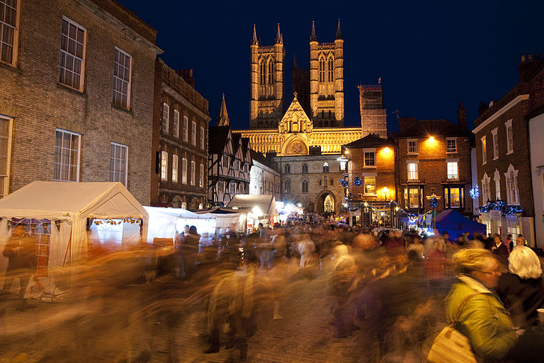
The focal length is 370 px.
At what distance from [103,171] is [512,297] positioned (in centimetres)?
1382

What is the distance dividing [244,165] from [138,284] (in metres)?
32.4

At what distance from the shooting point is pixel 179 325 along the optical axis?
769 centimetres

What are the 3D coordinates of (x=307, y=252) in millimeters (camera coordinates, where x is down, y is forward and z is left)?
(2309, 12120, -1146)

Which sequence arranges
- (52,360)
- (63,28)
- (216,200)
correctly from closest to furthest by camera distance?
(52,360), (63,28), (216,200)

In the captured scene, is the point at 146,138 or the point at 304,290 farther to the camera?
the point at 146,138

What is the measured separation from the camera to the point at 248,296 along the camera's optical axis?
19.9ft

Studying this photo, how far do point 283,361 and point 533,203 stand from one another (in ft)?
60.4

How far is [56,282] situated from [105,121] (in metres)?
7.56

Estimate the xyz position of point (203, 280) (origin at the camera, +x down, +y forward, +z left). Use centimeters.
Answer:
(295, 1122, 206)

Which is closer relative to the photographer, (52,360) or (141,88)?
(52,360)

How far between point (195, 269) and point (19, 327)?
14.9 ft

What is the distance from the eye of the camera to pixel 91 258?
1084 centimetres

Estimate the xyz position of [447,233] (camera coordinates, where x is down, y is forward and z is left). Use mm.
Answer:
(2312, 16583, -7851)

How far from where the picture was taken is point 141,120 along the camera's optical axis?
16.9 meters

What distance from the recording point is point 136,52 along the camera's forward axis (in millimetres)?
16629

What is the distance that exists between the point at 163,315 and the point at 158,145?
459 inches

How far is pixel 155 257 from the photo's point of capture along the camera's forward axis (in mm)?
10363

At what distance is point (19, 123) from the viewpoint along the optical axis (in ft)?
36.2

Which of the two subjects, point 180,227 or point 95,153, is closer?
point 95,153

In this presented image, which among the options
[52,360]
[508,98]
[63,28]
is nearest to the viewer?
[52,360]

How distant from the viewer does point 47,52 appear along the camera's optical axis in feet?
39.1

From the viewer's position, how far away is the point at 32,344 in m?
6.27
